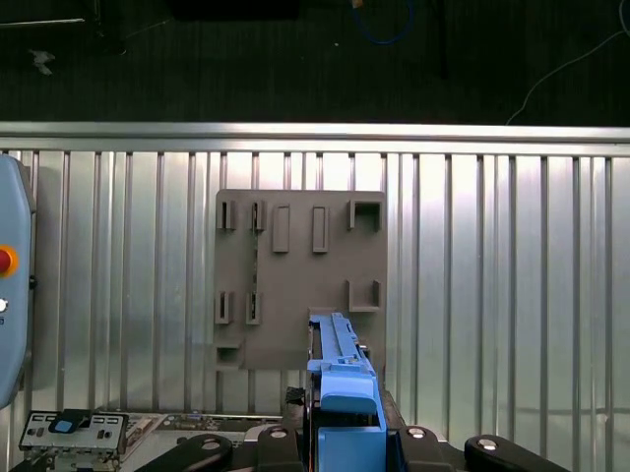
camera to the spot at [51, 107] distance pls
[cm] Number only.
130.2
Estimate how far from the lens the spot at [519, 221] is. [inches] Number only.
18.9
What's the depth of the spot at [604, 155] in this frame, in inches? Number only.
18.8
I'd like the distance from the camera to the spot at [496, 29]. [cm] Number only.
129.4
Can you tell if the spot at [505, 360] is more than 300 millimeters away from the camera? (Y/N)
Y
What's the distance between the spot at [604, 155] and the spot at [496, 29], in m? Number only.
1.045
